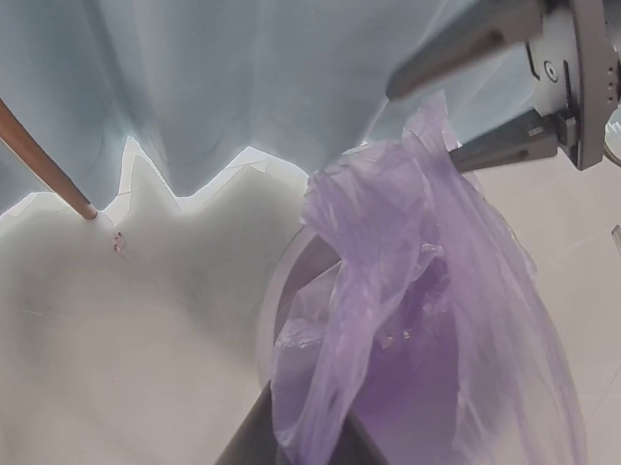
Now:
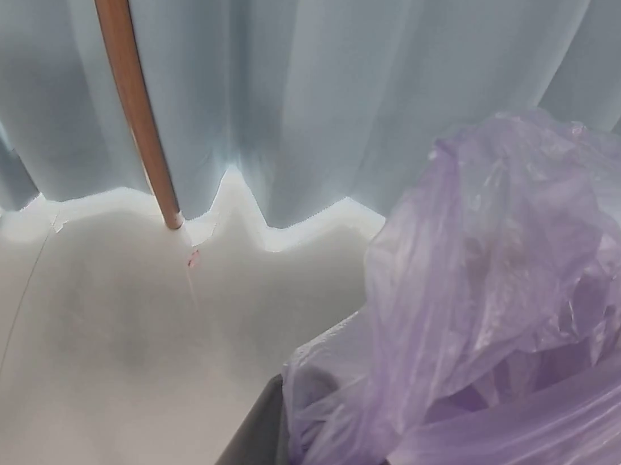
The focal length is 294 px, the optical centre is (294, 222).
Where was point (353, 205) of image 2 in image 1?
[255, 152]
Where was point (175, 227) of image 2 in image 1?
[91, 217]
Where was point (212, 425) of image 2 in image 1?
[179, 380]
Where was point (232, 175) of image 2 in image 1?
[132, 147]
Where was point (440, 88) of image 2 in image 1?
[316, 32]
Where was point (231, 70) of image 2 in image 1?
[96, 55]
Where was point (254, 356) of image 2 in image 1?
[195, 313]
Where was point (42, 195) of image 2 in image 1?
out of view
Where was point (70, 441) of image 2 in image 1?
[76, 432]
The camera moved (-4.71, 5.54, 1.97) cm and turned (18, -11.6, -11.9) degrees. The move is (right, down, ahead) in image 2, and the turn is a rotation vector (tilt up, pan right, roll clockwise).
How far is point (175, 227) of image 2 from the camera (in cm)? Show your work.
In image 1: (91, 217)
Lens distortion: too large to triangulate
Depth: about 39.9 cm
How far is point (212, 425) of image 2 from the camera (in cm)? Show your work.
In image 1: (179, 380)
Lens distortion: too large to triangulate
Depth: about 26.8 cm
